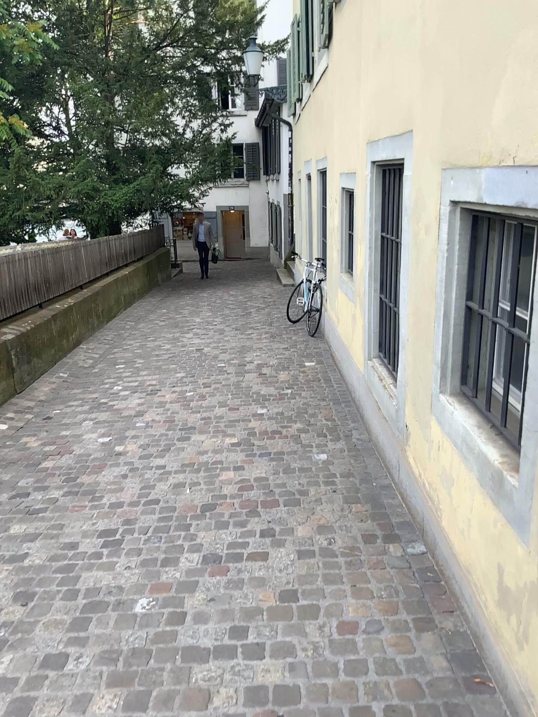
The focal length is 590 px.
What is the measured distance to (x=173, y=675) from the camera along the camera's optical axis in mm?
2018

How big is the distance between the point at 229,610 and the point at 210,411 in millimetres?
2512

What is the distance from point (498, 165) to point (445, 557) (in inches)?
61.0

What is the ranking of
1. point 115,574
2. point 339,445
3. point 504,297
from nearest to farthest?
point 504,297, point 115,574, point 339,445

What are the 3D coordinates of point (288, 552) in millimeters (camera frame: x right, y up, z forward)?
(95, -918, 2713)

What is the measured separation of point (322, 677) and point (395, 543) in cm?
88

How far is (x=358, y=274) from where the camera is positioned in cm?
439

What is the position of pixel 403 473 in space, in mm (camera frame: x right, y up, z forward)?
(726, -657, 3186)

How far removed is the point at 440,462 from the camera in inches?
98.7

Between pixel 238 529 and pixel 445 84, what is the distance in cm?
216

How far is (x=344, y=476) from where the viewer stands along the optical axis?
11.5ft

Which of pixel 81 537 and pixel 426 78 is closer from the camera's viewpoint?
pixel 426 78

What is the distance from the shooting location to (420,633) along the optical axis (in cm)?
214

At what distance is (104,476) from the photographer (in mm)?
3684

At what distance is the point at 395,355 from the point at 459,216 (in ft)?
4.94

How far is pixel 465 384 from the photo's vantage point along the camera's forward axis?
2408mm

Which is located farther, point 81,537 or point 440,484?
point 81,537

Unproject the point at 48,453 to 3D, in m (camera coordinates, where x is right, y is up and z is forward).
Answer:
(-1.53, -0.72, 4.13)

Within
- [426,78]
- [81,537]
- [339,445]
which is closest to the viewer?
[426,78]

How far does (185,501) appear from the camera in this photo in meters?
3.28

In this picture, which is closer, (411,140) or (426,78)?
(426,78)

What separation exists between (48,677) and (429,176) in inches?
93.5

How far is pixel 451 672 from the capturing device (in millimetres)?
1942
